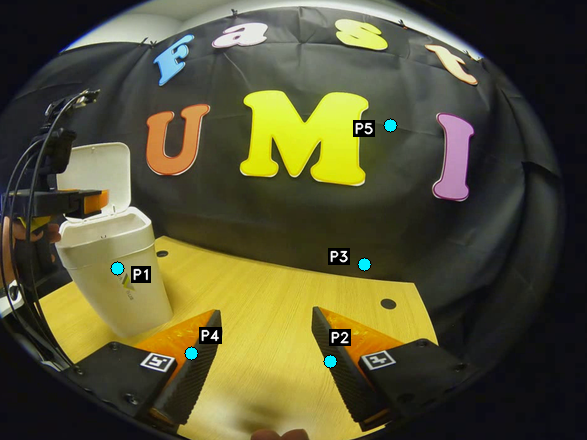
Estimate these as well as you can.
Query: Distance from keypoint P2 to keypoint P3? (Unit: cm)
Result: approx. 55.7 cm
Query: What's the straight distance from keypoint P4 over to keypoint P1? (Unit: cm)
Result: approx. 27.6 cm
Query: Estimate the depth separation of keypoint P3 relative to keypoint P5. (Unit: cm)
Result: approx. 17.1 cm
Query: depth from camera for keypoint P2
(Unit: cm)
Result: approx. 9.2 cm
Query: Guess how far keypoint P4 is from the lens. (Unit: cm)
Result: approx. 7.1 cm
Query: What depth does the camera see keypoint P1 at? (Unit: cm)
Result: approx. 22.0 cm
